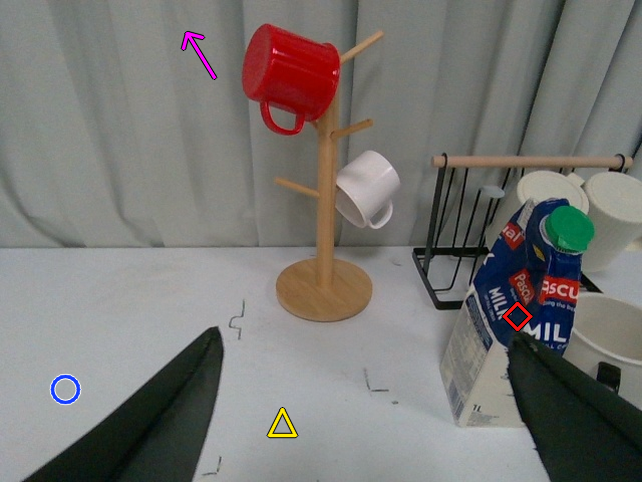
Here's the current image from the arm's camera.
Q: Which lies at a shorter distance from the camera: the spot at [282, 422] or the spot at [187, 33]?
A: spot at [282, 422]
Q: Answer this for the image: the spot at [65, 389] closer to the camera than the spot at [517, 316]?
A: No.
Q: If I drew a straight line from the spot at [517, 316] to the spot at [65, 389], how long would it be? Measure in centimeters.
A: 42.3
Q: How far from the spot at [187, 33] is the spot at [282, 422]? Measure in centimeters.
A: 41.6
